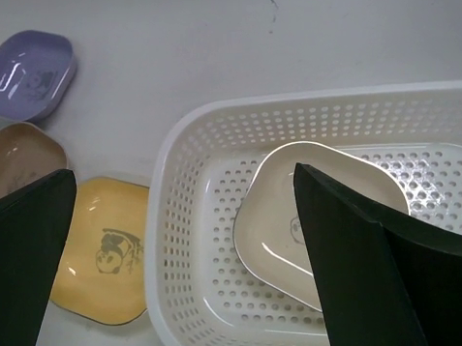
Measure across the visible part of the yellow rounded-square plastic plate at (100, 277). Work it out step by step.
Actual size ≈ 14.5 cm
Edges: (93, 319), (127, 184)
Size in the image = sqrt((127 - 93)^2 + (319 - 184)^2) = 139 px
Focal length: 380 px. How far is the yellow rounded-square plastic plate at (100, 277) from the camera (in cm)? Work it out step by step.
Distance = focal length * actual size / size in the image = 380 * 14.5 / 139 = 39.6 cm
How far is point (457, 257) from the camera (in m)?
0.060
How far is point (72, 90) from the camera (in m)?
0.551
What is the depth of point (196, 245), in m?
0.405
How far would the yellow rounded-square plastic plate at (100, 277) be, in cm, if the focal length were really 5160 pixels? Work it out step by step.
Distance = focal length * actual size / size in the image = 5160 * 14.5 / 139 = 538.3 cm
